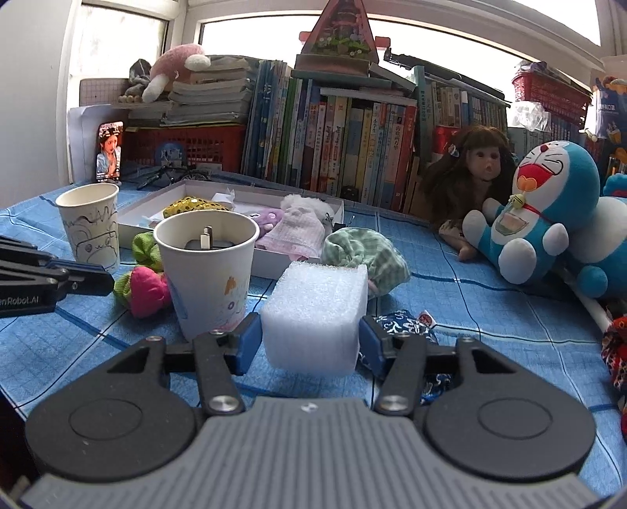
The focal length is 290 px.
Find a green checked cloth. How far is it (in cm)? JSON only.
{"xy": [362, 255], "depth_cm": 26.3}
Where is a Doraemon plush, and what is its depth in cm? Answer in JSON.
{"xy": [549, 211], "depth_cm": 29.3}
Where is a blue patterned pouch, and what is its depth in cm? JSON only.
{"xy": [403, 325], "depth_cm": 21.7}
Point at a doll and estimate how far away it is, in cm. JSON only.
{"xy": [470, 176], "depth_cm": 45.3}
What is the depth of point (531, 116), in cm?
40.7
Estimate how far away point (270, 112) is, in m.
0.568
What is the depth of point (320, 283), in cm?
16.3
